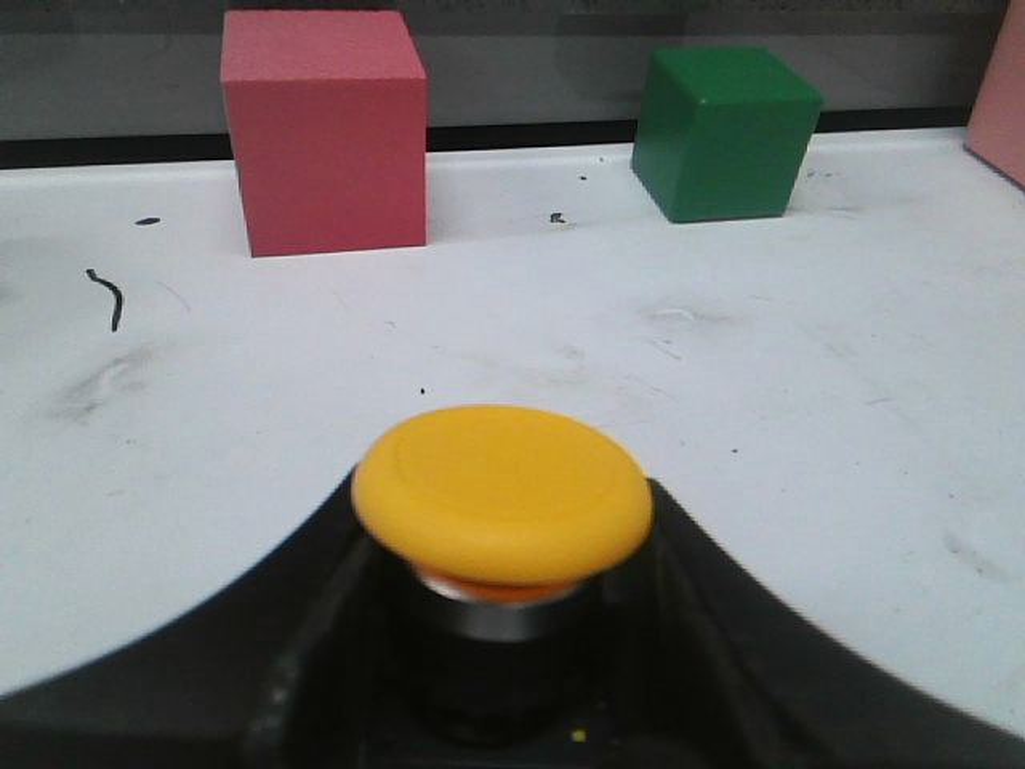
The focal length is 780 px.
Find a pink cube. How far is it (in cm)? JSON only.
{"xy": [325, 87], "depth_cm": 23.1}
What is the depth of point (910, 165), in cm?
35.3
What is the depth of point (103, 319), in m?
0.234
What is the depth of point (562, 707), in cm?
9.7
